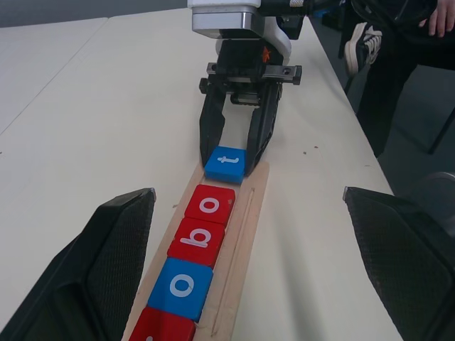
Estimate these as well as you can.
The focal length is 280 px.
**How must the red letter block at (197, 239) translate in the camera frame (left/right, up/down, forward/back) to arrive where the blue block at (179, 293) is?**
Left by 0.8 cm, down by 2.4 cm, back by 2.3 cm

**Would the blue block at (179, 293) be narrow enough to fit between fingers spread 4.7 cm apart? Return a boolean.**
True

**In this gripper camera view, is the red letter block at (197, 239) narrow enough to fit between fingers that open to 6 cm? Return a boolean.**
True

